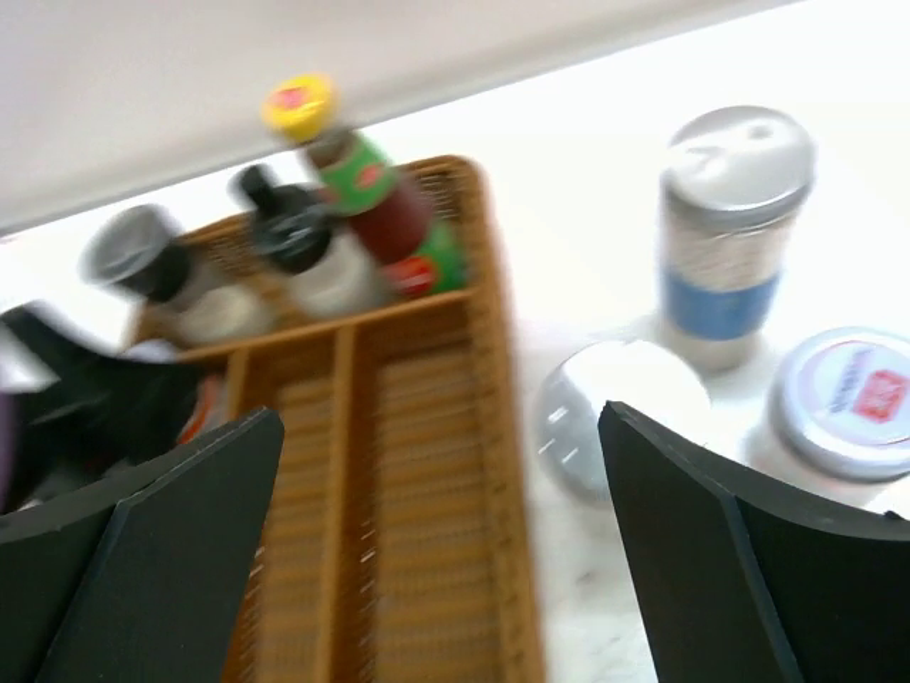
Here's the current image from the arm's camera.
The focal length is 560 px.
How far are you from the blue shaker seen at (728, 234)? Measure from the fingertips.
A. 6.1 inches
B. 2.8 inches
A
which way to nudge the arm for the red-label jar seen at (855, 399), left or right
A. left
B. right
B
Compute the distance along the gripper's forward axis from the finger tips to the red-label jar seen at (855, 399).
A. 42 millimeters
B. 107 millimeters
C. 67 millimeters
A
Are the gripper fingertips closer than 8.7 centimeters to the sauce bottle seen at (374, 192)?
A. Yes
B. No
B
